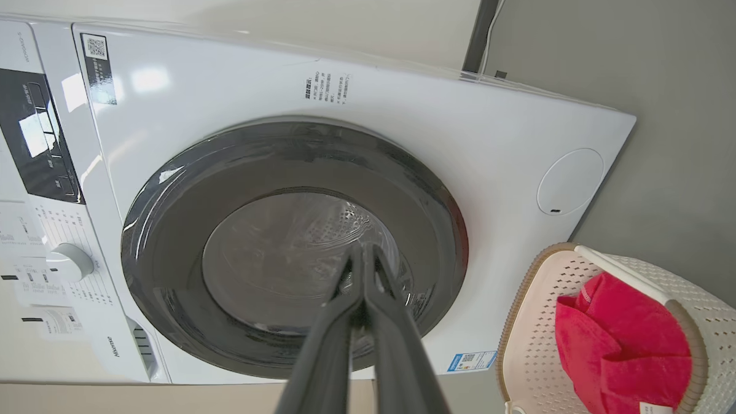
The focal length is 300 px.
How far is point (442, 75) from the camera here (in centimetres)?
39.9

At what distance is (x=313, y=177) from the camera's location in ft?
1.274

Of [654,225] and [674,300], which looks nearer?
[674,300]

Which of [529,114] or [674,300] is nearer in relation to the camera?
[674,300]

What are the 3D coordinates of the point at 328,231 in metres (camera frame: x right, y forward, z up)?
(-0.067, 0.500, -0.041)

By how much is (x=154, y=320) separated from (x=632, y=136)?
2.690 feet

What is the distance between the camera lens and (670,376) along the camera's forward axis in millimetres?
326

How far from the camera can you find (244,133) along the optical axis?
346 mm

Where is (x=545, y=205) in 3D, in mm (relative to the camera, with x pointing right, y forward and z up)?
(296, 512, 2)

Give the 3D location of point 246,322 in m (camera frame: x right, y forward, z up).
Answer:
(-0.217, 0.521, -0.206)

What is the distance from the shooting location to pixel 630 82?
20.22 inches

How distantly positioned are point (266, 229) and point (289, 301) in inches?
6.26

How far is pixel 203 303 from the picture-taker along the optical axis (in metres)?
0.469

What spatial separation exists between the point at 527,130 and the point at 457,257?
0.212 meters

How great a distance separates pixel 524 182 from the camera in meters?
0.487

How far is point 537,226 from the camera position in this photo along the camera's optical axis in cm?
52.7

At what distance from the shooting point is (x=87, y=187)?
39.5 centimetres

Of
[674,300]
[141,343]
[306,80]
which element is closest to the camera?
[674,300]

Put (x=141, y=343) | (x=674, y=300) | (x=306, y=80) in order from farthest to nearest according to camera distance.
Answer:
1. (x=141, y=343)
2. (x=306, y=80)
3. (x=674, y=300)

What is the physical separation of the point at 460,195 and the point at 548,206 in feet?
0.539

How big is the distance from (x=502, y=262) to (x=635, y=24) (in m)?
0.457

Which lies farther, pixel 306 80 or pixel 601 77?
pixel 601 77

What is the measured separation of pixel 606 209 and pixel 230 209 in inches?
24.00
